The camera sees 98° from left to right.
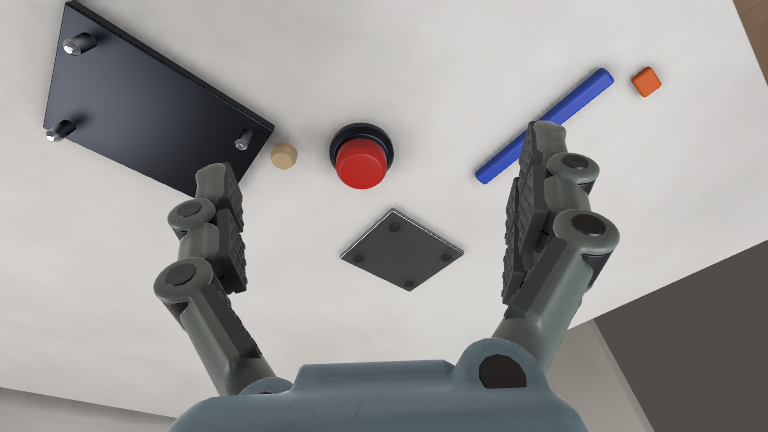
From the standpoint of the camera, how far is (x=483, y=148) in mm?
383

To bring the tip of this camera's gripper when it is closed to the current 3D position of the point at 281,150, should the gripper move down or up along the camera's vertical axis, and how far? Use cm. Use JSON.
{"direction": "up", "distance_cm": 4.7}

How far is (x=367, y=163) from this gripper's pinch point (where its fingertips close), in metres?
0.20

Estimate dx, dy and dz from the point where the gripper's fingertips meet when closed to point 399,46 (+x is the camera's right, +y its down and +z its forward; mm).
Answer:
(17, -136, 162)

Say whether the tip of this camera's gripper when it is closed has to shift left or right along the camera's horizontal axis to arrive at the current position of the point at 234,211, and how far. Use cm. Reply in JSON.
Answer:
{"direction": "left", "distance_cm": 5.2}

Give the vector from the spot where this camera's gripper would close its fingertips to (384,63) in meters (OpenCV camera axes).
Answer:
(0.004, -0.125, 0.172)

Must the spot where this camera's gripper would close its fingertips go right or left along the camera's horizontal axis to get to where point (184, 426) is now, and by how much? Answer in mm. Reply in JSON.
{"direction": "left", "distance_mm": 27}

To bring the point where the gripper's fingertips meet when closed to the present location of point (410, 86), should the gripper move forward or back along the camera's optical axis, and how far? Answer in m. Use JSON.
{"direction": "forward", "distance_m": 0.187}

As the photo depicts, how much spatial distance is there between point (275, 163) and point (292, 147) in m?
0.02

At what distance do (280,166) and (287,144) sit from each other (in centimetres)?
2.3

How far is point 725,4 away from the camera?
11.53 inches

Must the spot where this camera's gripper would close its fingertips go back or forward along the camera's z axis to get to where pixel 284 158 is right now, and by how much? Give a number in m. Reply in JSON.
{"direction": "forward", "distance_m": 0.194}

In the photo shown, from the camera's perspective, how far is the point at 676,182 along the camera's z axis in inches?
16.77

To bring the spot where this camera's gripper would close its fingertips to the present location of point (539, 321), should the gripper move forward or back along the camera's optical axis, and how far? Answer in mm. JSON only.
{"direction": "back", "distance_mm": 78}

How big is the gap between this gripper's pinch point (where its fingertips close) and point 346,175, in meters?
0.21

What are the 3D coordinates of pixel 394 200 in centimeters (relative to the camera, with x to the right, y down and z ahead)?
(1.3, -2.0, 43.0)

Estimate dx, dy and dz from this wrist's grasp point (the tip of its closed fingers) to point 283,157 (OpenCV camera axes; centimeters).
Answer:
(-9.7, -4.1, 19.3)

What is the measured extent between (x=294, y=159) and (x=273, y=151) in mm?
22

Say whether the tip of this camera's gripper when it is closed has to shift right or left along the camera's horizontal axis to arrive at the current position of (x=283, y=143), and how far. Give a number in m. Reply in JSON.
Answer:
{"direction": "left", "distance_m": 0.099}

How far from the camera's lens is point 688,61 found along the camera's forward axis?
325mm
